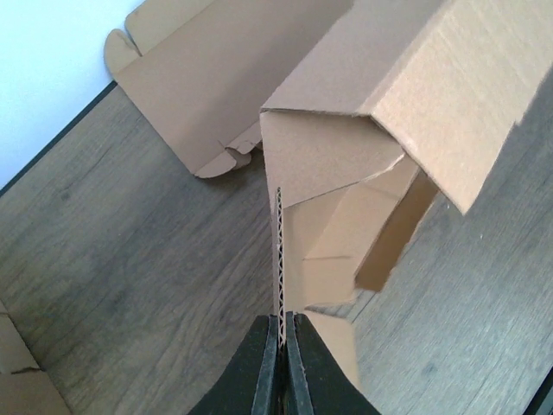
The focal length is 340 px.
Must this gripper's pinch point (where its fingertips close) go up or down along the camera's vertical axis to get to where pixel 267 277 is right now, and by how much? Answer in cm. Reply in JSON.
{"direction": "down", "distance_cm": 4.7}

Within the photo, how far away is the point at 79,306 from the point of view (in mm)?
443

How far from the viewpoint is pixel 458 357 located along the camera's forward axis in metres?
0.356

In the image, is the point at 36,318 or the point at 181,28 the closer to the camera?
the point at 36,318

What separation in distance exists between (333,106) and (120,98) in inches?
20.78

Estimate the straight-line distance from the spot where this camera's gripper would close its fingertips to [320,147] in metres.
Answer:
0.078

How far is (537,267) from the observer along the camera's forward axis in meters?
0.372

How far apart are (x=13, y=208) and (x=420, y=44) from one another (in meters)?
0.605

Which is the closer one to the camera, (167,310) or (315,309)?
(315,309)

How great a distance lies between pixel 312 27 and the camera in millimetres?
534

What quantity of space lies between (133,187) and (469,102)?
0.458 m

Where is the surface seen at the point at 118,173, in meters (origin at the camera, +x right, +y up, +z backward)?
(-0.242, 0.056, -0.505)

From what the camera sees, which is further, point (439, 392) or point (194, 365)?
point (194, 365)

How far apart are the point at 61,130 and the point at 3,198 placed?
0.142 meters

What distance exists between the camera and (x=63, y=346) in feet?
1.406

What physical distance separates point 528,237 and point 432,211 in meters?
0.107

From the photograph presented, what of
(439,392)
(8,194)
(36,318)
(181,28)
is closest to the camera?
(439,392)

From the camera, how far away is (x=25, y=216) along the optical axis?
19.94 inches

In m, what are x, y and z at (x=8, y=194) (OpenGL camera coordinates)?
(-0.428, 0.024, -0.526)

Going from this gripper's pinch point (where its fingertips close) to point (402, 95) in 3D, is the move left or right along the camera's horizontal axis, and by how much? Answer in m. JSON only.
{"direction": "right", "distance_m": 0.046}

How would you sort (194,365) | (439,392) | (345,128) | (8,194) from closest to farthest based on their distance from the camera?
(345,128) < (439,392) < (194,365) < (8,194)

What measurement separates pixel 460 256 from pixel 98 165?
52.0cm

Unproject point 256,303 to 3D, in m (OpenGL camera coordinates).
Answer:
(-0.029, -0.111, -0.408)

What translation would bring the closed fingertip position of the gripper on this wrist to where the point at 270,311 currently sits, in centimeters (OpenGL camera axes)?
(-1.3, -8.6, -30.8)

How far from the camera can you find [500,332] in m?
0.357

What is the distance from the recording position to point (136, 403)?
39.1 cm

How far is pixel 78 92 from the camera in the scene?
1.846ft
